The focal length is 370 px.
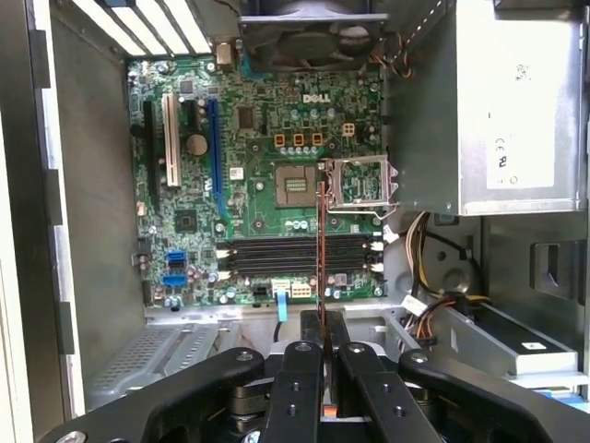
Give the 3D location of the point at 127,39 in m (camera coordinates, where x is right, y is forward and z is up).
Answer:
(-0.145, 0.311, 0.161)

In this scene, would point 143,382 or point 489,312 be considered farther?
point 489,312

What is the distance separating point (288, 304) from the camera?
0.379 m

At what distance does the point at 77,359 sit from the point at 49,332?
0.92 inches

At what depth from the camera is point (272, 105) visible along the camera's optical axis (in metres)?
0.356

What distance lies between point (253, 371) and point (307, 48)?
0.230 meters

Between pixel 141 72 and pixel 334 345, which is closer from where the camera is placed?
pixel 334 345

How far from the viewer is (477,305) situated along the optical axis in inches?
13.37

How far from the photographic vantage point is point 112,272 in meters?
0.310

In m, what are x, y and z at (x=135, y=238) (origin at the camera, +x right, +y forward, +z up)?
(-0.157, 0.356, -0.012)

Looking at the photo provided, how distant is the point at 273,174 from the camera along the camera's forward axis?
361 mm

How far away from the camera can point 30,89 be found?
19.7 cm

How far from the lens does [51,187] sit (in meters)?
0.205

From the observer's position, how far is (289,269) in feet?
1.194

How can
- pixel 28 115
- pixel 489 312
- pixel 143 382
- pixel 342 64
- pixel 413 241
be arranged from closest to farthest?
pixel 28 115
pixel 143 382
pixel 342 64
pixel 489 312
pixel 413 241

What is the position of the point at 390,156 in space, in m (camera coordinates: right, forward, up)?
(0.094, 0.364, 0.069)

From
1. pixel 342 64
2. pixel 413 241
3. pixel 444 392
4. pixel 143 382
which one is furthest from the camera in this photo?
pixel 413 241

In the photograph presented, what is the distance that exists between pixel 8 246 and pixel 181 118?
19.8 centimetres

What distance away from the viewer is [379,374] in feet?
0.325

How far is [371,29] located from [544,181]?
0.144 m

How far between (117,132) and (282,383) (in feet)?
1.026

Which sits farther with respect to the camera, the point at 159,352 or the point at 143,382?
the point at 159,352

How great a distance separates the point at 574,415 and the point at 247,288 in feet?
1.018
